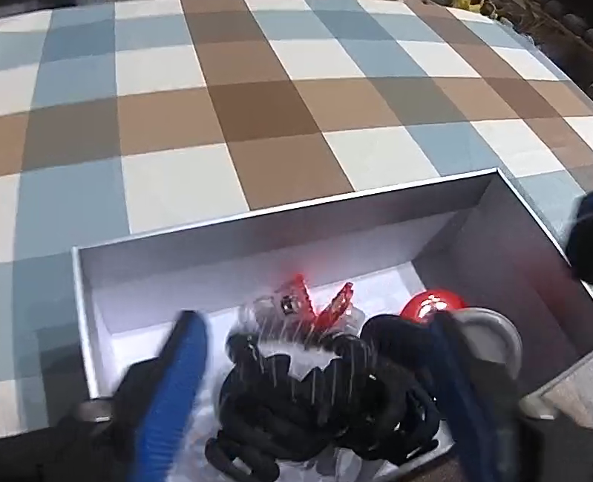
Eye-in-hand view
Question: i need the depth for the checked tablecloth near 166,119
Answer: 27.8 cm

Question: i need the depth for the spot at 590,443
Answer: 6.4 cm

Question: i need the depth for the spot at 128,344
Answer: 18.1 cm

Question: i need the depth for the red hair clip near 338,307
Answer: 18.6 cm

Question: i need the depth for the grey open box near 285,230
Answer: 17.1 cm

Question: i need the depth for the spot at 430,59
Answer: 38.9 cm

